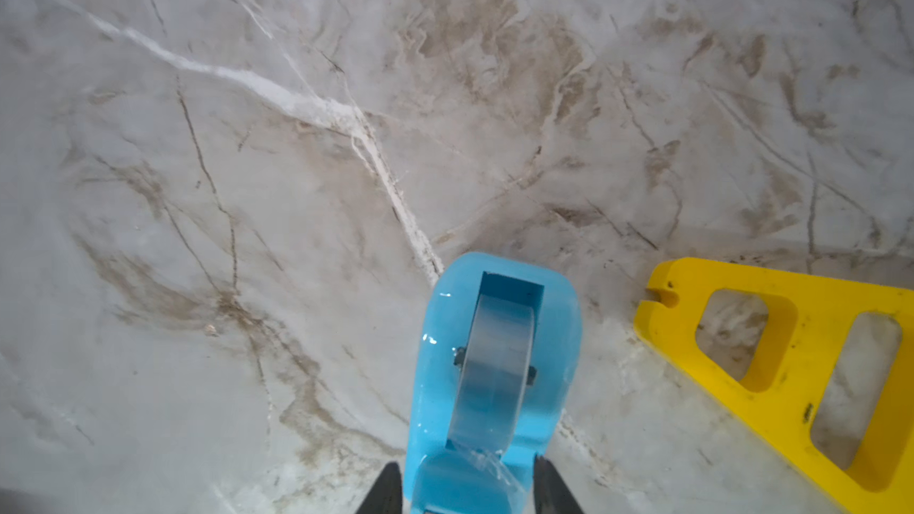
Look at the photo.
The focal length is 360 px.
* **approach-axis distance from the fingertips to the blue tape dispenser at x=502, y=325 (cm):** 3.3
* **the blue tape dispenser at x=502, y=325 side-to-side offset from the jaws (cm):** right by 1.0
